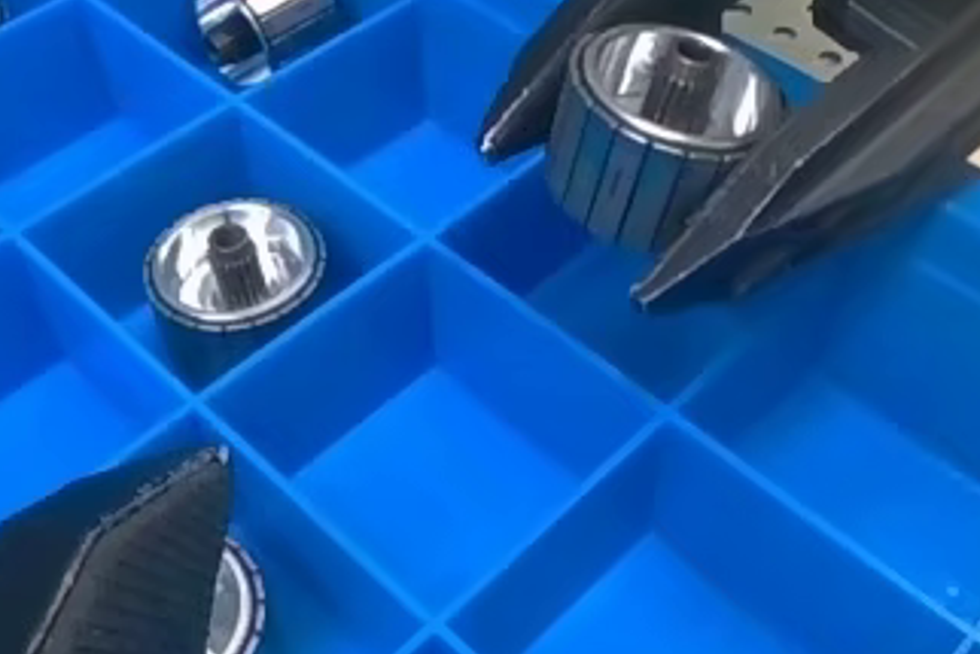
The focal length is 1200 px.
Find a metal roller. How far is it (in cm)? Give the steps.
Pixel: (661, 107)
Opposite edges: (563, 208), (718, 40)
Apparent size = √((718 − 563)² + (208 − 40)²) = 229 px
Actual size ≈ 3.7 cm
Depth = focal length × actual size / apparent size = 1200 × 3.7 / 229 = 19.4 cm
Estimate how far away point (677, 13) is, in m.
0.21
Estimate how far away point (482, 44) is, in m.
0.25
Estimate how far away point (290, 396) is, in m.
0.21
